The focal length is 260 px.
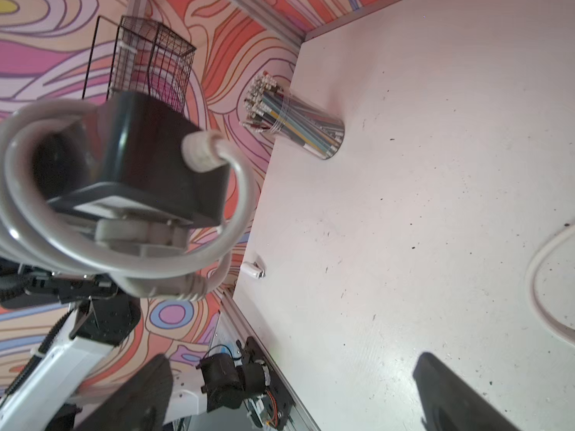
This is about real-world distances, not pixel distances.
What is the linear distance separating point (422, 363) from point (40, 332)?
0.828m

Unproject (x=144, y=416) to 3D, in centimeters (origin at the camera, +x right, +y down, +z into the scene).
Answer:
(-4.3, 5.7, 7.8)

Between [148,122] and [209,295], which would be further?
[209,295]

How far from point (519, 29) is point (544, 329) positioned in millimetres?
320

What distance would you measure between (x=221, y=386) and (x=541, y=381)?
0.463m

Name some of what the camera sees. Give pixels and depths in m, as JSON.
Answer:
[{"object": "power strip", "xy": [150, 151], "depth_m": 0.093}]

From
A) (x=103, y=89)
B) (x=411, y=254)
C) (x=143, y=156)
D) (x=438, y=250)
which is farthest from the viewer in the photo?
(x=103, y=89)

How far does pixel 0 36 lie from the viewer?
467mm

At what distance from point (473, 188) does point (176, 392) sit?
553mm

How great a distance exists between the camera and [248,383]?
20.65 inches

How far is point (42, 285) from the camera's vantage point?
0.296 meters

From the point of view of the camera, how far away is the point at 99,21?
0.526m

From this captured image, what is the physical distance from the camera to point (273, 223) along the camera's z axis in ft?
2.187

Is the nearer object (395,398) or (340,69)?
(395,398)

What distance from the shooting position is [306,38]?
2.331ft

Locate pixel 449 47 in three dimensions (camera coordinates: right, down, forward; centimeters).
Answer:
(23.5, -22.7, 37.6)

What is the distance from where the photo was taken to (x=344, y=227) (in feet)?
1.556

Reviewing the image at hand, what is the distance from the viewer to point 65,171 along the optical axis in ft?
0.323
